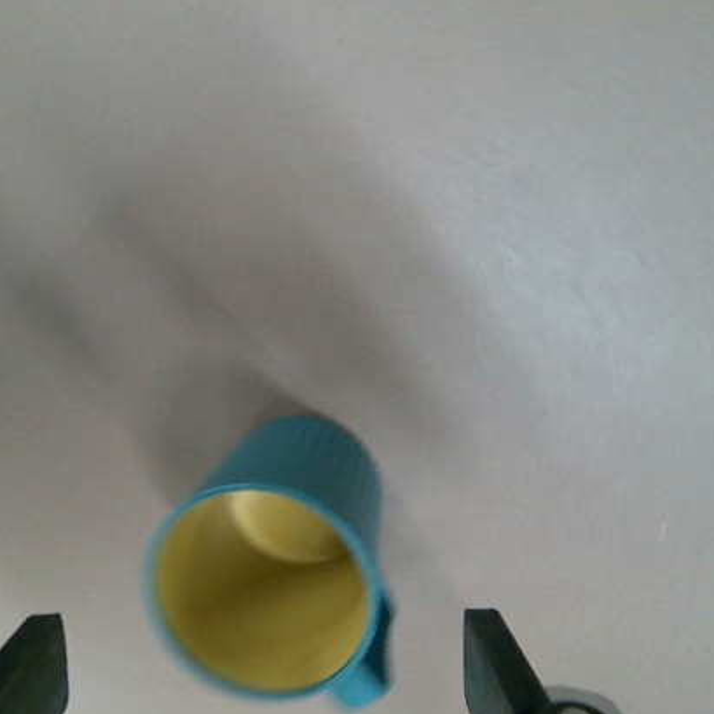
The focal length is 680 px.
Q1. How far apart are the fingertips and the cup?
A1. 121 mm

